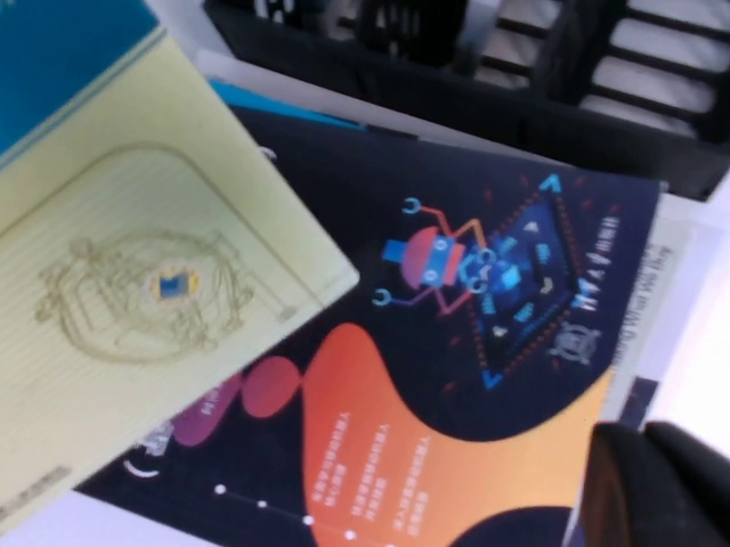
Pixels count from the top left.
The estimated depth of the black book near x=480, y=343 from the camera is 10 inches.
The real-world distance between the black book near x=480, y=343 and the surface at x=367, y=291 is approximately 2 inches.
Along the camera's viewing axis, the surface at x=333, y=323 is 11 inches out.
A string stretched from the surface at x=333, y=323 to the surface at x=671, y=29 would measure 10 inches.
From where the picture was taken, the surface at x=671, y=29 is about 14 inches away.
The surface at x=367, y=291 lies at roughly 11 inches from the camera.
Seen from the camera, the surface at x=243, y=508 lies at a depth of 10 inches.
